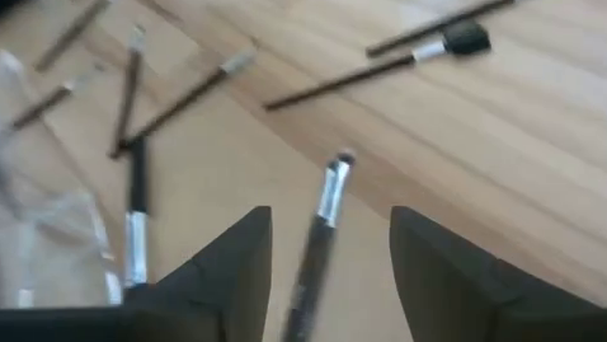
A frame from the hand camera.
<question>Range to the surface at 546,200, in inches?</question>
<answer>8.0 inches</answer>
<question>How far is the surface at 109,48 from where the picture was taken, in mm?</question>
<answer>372 millimeters</answer>
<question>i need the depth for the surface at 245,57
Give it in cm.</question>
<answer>31.5 centimeters</answer>
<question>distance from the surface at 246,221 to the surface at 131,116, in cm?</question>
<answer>25.7 centimeters</answer>
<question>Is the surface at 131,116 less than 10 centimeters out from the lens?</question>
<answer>no</answer>
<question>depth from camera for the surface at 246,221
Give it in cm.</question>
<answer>9.3 centimeters</answer>
